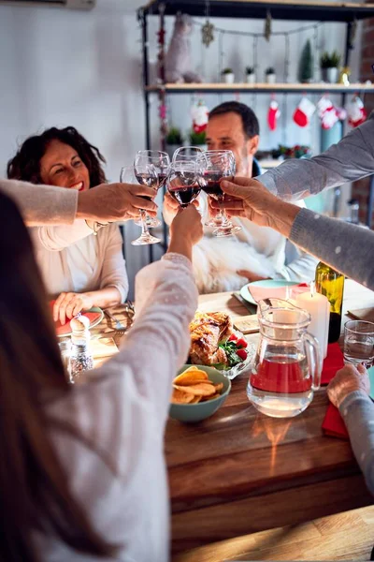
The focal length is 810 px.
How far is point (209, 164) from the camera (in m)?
1.709
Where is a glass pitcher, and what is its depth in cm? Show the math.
Location: (283, 361)
Edges: (282, 417), (284, 301)
Span in pixels = √((284 - 282)² + (417 - 301)²) = 116 px
Real span ≈ 21.3 cm
Depth = focal length · real span / span in pixels = 810 · 21.3 / 116 = 148.7 cm
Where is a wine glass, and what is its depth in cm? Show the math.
Location: (212, 185)
Edges: (213, 150), (222, 235)
Span in pixels = √((222 - 213)² + (235 - 150)²) = 85 px
Real span ≈ 18.1 cm
Depth = focal length · real span / span in pixels = 810 · 18.1 / 85 = 172.5 cm
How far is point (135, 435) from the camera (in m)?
1.132
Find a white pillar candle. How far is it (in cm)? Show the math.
Location: (317, 317)
Edges: (310, 293), (325, 356)
Span in pixels = √((325 - 310)² + (356 - 293)²) = 65 px
Real span ≈ 13.0 cm
Depth = focal length · real span / span in pixels = 810 · 13.0 / 65 = 162.0 cm
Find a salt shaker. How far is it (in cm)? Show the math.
Location: (79, 347)
Edges: (73, 382), (80, 316)
Span in pixels = √((80 - 73)² + (382 - 316)²) = 66 px
Real span ≈ 14.0 cm
Depth = focal length · real span / span in pixels = 810 · 14.0 / 66 = 171.8 cm
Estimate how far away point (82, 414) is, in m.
1.110
